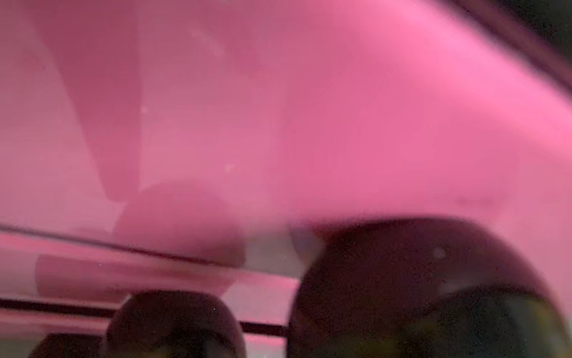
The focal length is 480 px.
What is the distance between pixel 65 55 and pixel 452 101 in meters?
0.036

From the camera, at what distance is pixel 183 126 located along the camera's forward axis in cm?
4.8

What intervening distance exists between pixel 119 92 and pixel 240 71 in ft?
0.038

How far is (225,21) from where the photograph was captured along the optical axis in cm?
3.8

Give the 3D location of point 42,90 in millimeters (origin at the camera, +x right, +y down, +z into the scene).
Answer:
(-23, -8, 42)

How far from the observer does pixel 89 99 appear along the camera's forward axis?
43 millimetres

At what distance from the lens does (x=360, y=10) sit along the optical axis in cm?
4.0

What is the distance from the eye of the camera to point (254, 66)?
0.138 feet

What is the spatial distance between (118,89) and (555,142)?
1.80 inches

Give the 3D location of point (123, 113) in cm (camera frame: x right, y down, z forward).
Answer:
(-1.6, -0.6, 4.5)

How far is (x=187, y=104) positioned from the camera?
0.045 meters

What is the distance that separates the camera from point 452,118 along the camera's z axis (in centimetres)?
5.0

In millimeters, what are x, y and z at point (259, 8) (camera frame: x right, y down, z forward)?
(-2, -13, 38)

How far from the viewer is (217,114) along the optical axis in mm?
46

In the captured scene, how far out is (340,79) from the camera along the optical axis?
1.73 inches

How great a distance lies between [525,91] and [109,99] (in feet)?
0.131
